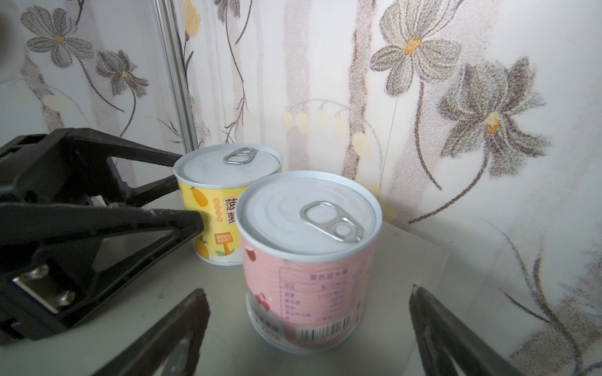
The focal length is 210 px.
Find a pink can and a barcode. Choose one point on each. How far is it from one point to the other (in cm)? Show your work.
Pink can: pixel (308, 216), depth ≈ 10.7 cm
Barcode: pixel (318, 334), depth ≈ 10.4 cm
Gap in the image plane ≈ 5.4 cm
Depth gap = 10.7 − 10.4 = 0.3 cm
Total distance = √(gap in the image plane² + depth gap²) = √(5.4² + 0.3²) = 5.4 cm
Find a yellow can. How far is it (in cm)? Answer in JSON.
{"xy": [216, 171], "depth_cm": 14.6}
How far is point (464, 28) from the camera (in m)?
0.202
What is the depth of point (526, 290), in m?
0.225
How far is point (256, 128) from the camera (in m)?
0.459
